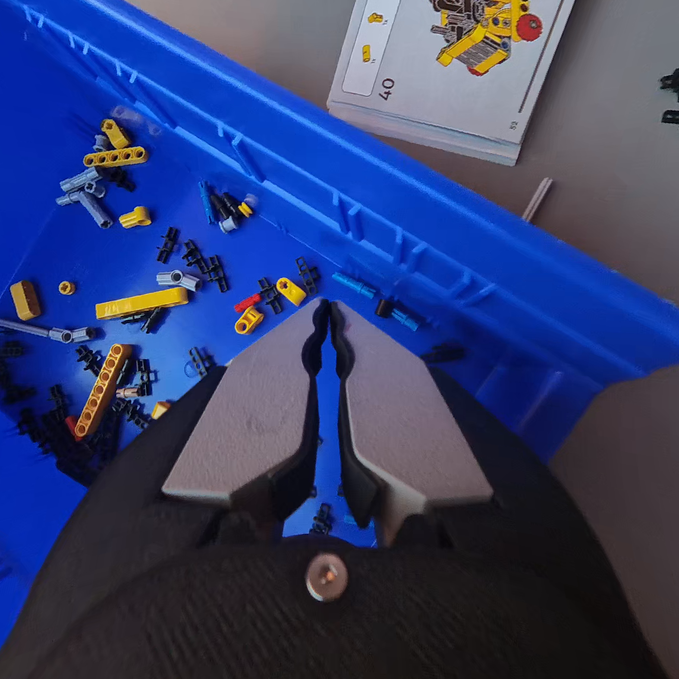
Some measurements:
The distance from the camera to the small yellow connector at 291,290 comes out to 177 mm.
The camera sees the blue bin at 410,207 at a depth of 90 mm.
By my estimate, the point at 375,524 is 79 mm from the camera.
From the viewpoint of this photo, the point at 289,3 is 193 mm away.
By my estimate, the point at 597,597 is 53 mm from the camera.
